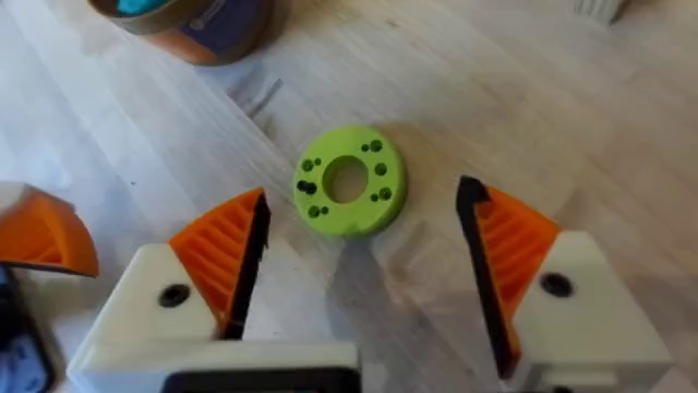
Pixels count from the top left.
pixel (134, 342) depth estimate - 4.8 in
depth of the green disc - 13.1 in
